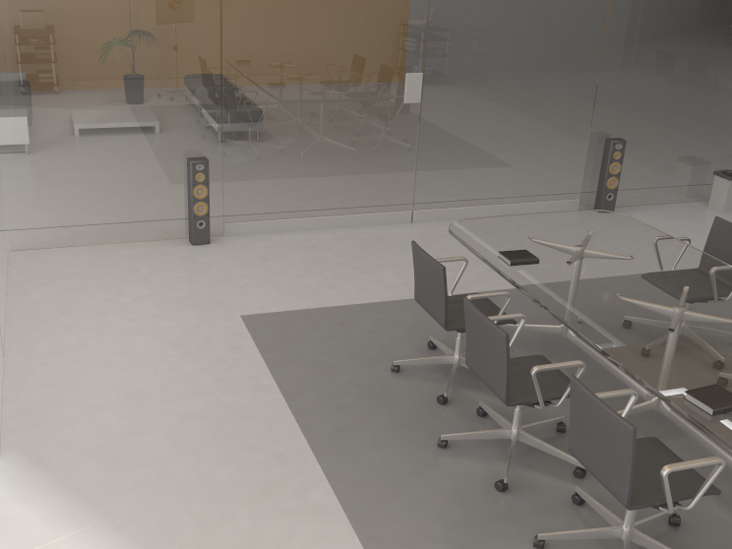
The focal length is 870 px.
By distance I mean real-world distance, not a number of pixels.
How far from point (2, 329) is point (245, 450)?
1907 millimetres

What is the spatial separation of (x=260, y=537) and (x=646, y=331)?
2070mm

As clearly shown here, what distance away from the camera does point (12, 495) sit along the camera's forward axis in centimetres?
393

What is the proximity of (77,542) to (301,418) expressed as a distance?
1.41 m

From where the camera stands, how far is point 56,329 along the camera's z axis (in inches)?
217

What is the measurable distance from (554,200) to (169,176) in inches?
142

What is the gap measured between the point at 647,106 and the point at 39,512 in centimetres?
658

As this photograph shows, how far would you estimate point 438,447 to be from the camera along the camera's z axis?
453 cm

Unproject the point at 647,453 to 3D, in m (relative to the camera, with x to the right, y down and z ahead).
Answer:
(1.21, 0.77, 3.83)

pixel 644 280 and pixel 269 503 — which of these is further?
pixel 644 280

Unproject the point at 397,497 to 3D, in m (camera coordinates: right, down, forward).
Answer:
(0.15, 1.05, 4.11)

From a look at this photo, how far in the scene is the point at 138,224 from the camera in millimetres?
6998

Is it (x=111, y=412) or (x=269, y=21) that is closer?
(x=111, y=412)

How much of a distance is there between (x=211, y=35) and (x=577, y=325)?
383cm

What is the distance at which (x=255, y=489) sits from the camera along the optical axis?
4097mm

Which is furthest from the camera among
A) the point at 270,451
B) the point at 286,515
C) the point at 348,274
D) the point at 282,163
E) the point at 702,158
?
the point at 702,158

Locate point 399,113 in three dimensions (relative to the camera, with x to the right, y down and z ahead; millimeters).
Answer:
(283, -1359, 7430)

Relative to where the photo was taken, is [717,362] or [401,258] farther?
[401,258]

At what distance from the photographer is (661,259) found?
5.21 metres

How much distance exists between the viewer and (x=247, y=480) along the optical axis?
13.6 feet

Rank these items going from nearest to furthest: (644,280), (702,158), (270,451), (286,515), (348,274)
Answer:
(286,515) < (270,451) < (644,280) < (348,274) < (702,158)

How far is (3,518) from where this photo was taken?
377 cm

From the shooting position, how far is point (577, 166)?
8253 millimetres
